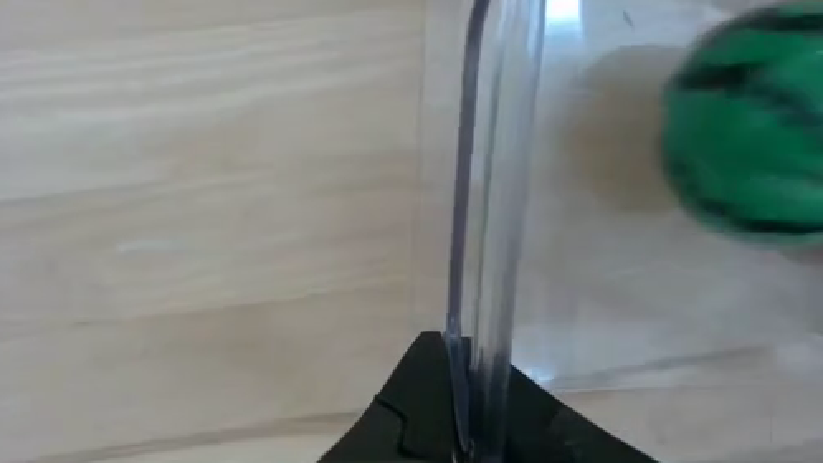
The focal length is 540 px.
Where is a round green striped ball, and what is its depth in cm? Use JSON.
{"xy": [797, 95], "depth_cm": 12.5}
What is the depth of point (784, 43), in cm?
12.6
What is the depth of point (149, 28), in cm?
17.6
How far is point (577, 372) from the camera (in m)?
0.214
